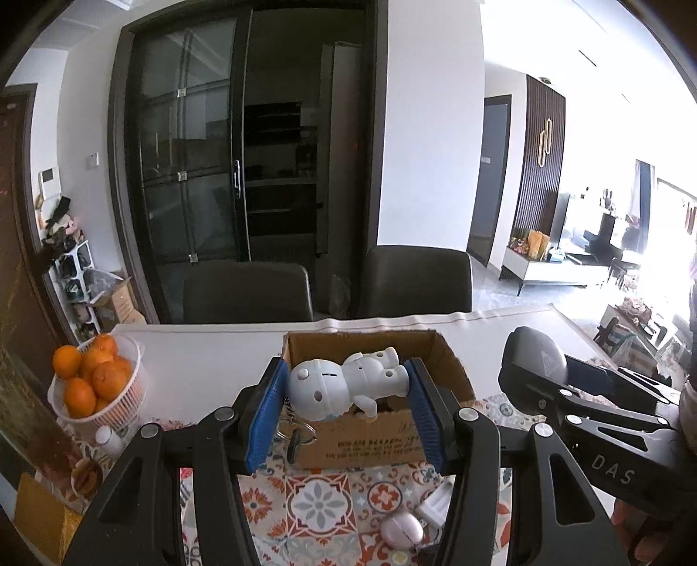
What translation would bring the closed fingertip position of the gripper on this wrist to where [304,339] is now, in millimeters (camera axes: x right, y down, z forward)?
(-59, 28, 252)

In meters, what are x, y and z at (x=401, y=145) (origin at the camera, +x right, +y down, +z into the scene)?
(0.289, -0.774, 1.201)

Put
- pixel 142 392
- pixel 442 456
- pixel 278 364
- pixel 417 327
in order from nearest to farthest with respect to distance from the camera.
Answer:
pixel 442 456, pixel 278 364, pixel 142 392, pixel 417 327

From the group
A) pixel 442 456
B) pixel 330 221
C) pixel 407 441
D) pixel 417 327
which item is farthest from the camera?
pixel 330 221

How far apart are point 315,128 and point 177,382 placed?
1604 millimetres

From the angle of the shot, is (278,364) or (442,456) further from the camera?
(278,364)

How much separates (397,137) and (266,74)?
92.8 centimetres

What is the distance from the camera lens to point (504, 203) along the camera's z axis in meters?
2.434

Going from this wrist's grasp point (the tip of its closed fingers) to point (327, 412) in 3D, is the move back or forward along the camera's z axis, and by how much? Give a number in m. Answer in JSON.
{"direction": "back", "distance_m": 0.035}

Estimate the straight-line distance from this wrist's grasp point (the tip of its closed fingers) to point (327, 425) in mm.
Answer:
170

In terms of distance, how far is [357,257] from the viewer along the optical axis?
1.685 m

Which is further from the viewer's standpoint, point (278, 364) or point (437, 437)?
point (278, 364)

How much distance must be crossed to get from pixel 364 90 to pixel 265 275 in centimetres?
125.6

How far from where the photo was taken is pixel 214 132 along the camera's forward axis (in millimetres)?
1113

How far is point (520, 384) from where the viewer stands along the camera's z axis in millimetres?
114

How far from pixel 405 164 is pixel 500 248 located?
1.972 metres

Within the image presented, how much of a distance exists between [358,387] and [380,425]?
0.206 meters

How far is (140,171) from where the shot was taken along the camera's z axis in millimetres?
1095

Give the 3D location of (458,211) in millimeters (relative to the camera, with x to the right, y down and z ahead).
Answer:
(670, -501, 1436)

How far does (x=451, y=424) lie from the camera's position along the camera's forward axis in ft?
0.228

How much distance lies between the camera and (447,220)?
1.456 metres

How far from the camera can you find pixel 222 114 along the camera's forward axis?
1067 millimetres

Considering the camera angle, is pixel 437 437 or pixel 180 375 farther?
pixel 180 375

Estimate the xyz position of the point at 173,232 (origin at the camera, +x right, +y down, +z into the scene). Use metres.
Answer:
(-1.046, -0.386, 1.356)

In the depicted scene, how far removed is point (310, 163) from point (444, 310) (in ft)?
4.362

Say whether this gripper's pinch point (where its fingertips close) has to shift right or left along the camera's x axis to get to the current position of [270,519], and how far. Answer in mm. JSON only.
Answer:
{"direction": "left", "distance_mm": 101}

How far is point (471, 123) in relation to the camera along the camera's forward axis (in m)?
1.158
